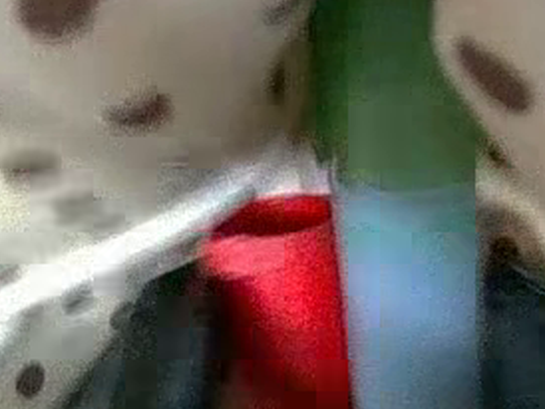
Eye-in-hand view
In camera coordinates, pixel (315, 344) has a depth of 9 centimetres.
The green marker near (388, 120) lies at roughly 7 centimetres from the camera.
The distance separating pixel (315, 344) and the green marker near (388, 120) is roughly 3 centimetres.
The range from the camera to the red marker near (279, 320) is 9 centimetres.
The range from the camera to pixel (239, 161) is 9 centimetres.
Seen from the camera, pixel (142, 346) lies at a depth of 8 centimetres.
